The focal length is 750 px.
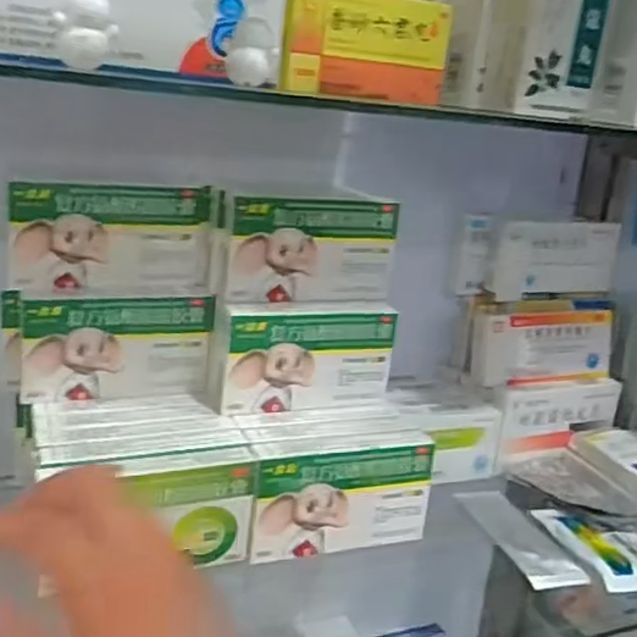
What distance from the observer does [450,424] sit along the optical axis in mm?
607

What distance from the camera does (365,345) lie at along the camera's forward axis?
0.55m

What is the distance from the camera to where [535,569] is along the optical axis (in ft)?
1.75

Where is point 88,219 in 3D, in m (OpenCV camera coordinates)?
(-0.156, -0.067, 0.503)

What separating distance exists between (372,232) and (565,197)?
23.7 cm

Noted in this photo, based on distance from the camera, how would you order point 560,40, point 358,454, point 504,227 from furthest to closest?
point 504,227 → point 358,454 → point 560,40

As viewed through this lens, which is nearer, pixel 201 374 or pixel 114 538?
pixel 114 538

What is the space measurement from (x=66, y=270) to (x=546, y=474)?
16.57 inches

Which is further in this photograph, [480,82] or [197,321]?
[197,321]

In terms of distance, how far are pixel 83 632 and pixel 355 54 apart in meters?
0.34

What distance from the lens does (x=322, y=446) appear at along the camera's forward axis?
0.50 meters

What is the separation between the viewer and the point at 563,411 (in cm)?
66.2

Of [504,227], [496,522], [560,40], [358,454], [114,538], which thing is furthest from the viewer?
[504,227]

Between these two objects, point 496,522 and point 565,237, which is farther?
point 565,237

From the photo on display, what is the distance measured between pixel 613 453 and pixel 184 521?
0.37 metres

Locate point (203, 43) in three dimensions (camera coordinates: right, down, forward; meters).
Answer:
(-0.063, -0.149, 0.401)

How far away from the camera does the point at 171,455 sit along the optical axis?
0.47 metres

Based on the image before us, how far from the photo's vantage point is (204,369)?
0.55 meters

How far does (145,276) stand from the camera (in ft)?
1.72

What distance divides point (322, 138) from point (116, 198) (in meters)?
0.17

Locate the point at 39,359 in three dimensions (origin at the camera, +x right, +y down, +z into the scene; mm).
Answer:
(-189, 28, 504)

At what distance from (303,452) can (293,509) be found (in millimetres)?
40

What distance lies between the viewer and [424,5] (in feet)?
1.50
